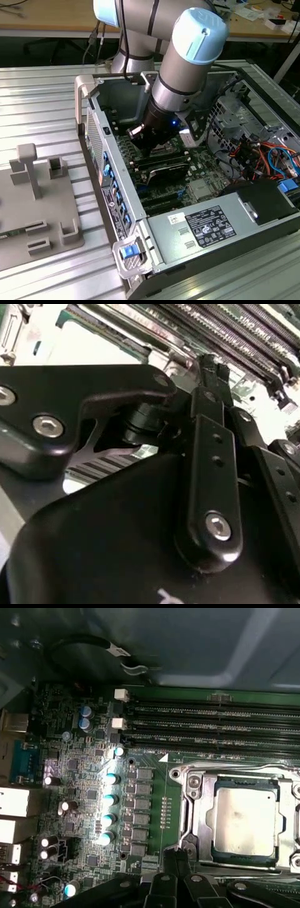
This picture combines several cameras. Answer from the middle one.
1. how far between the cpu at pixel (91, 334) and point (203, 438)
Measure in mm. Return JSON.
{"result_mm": 77}
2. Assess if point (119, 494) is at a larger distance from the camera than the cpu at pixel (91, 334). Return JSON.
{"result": false}
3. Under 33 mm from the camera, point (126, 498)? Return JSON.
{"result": false}
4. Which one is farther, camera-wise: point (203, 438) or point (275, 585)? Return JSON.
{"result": "point (203, 438)"}
